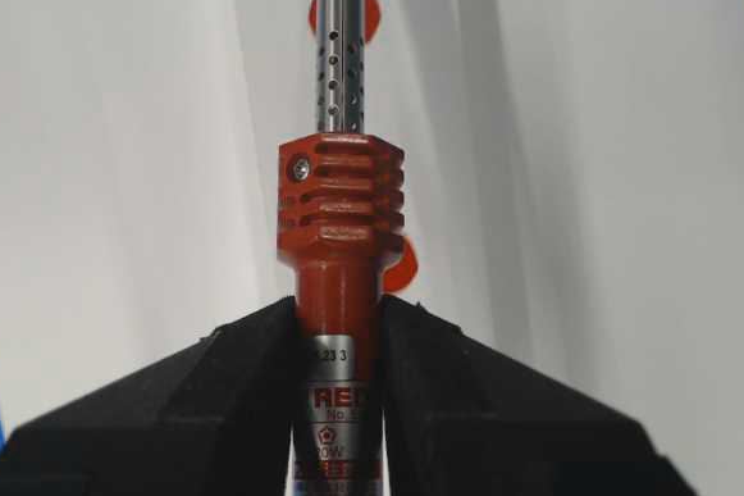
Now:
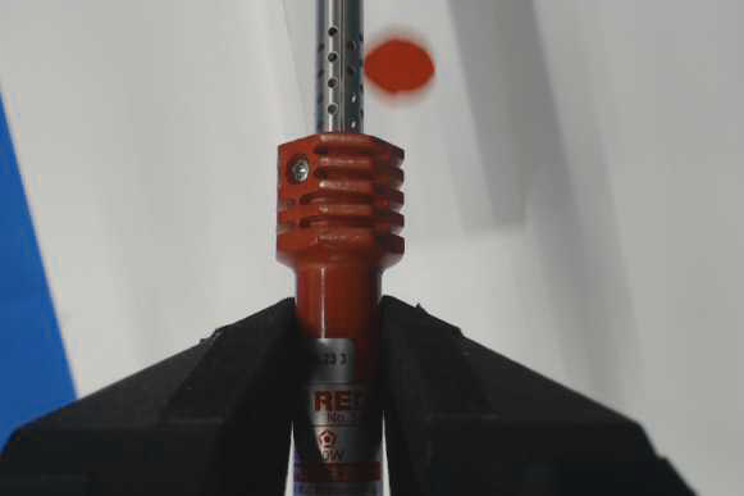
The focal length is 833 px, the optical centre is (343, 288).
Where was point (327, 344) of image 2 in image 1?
moved
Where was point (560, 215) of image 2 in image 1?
hidden
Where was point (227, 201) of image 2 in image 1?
hidden
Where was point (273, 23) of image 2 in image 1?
[248, 206]
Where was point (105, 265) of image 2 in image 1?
hidden
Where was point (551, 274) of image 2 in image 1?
hidden
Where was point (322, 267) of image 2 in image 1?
moved
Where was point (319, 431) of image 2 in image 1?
moved
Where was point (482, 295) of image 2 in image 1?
hidden
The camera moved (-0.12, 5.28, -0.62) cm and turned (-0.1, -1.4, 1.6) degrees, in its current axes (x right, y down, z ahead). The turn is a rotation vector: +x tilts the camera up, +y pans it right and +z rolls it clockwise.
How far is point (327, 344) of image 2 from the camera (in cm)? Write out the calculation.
In image 1: it moved, so can't triangulate
Depth ≈ 14.5 cm
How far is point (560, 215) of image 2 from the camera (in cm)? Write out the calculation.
In image 1: hidden, so can't triangulate
Depth ≈ 24.3 cm
